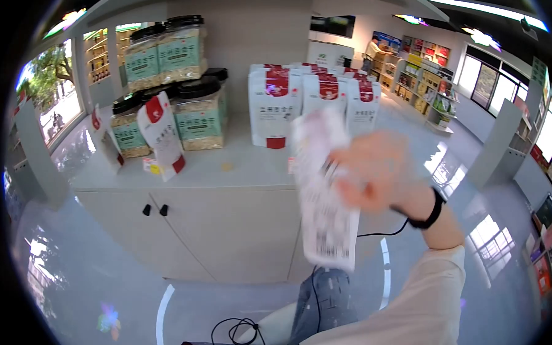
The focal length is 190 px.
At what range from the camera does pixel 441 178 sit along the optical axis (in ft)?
14.33

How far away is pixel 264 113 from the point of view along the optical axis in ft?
1.50

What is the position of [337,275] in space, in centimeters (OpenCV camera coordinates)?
(23.1, 40.6, 63.2)

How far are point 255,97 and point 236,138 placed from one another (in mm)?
156

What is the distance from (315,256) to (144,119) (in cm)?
38.7

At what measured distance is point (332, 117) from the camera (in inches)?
18.74

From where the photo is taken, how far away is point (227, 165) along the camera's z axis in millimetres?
457

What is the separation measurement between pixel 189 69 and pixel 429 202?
0.56 metres

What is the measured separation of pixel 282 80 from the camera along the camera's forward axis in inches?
16.74

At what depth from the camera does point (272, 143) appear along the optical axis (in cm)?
50.5

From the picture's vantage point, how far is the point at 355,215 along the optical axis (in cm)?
19.5

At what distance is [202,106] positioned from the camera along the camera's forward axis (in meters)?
0.42

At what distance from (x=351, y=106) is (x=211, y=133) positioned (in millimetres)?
380

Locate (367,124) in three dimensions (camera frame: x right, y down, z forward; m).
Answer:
(0.271, -0.147, 0.510)

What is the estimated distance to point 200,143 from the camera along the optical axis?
0.48 meters

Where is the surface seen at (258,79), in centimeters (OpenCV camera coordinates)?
(-4.6, -22.1, 41.6)
